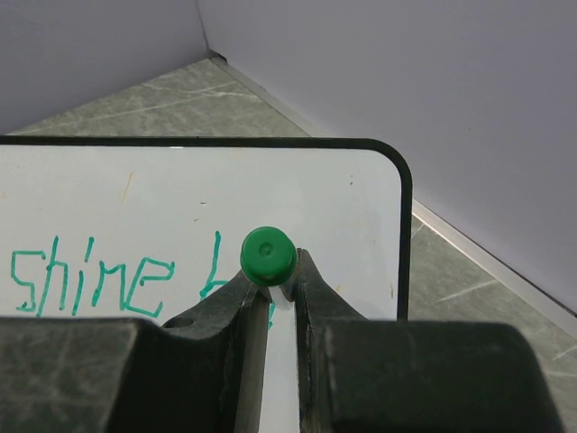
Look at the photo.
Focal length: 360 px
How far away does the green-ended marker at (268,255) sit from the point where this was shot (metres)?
Roughly 0.095 m.

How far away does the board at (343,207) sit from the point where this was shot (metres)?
Roughly 0.197 m.

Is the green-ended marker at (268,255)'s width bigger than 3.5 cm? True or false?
False.

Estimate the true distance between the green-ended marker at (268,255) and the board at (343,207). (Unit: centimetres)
Roughly 10.8 cm.

